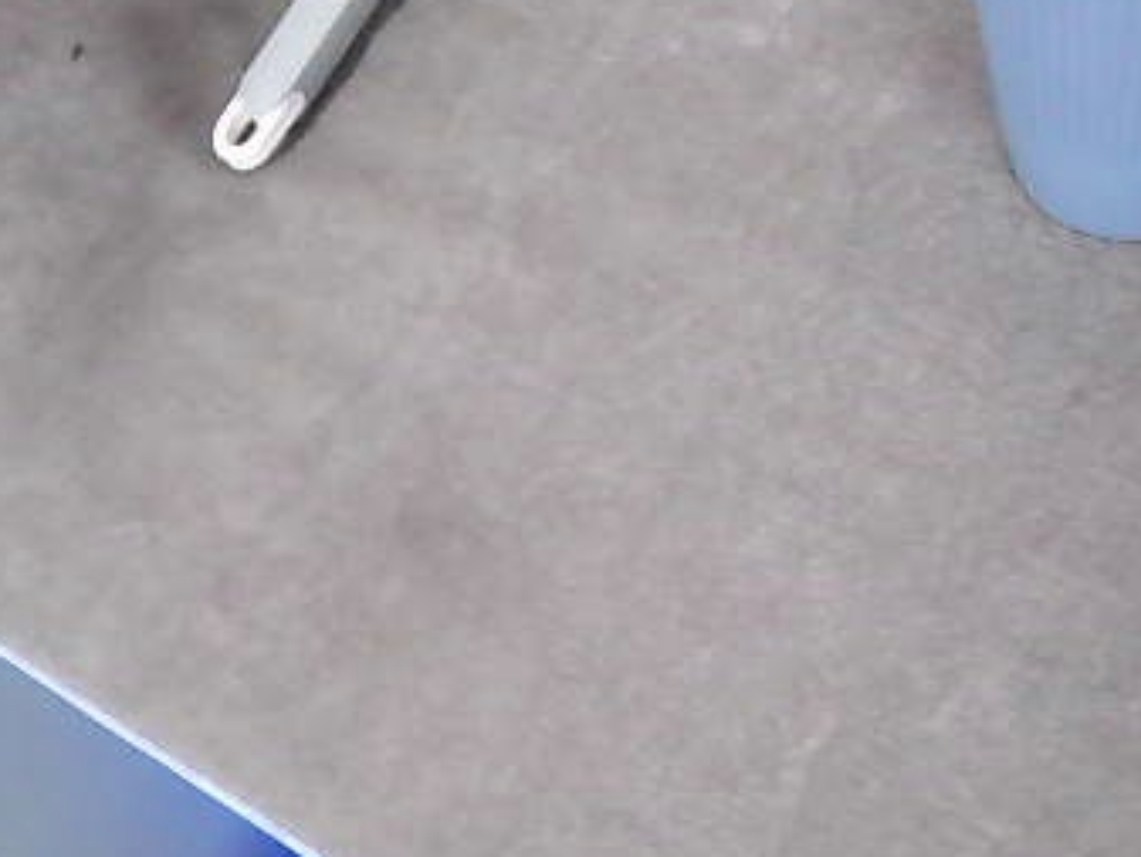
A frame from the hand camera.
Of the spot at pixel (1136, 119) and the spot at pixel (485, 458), the spot at pixel (1136, 119) is higher.
